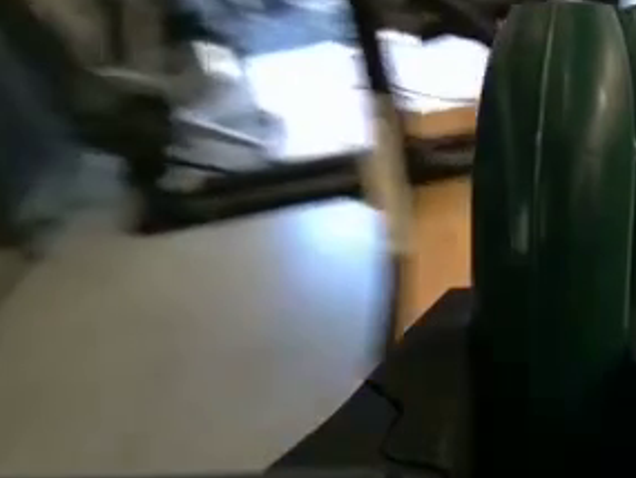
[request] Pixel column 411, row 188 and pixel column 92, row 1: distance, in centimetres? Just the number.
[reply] 210.5
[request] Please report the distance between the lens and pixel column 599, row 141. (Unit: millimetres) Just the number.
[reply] 76
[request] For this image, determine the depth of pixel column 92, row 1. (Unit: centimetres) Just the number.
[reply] 252.5
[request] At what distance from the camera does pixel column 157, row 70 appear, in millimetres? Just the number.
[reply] 2667
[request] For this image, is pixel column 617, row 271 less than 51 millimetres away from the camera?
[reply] No.
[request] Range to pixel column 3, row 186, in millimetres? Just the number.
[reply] 2921
